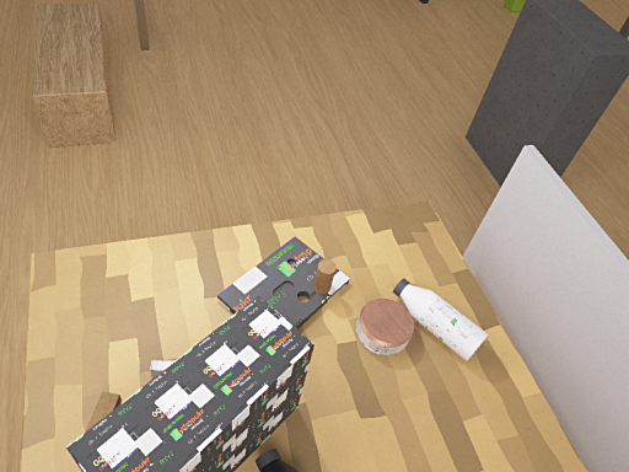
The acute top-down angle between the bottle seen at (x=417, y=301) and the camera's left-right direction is 43 deg.
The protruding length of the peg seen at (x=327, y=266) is 5.5cm.
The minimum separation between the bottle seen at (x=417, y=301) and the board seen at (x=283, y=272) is 7.3cm.
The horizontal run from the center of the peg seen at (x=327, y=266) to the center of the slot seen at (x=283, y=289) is 6.3cm.
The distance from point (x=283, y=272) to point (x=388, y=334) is 19.9cm.
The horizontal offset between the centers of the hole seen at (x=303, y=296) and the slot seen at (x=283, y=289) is 3.4cm.
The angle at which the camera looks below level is 49 deg.
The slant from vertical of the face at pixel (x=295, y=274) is 89 deg.
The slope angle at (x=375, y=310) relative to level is 1 deg.
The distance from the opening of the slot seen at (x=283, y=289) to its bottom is 0.5cm.
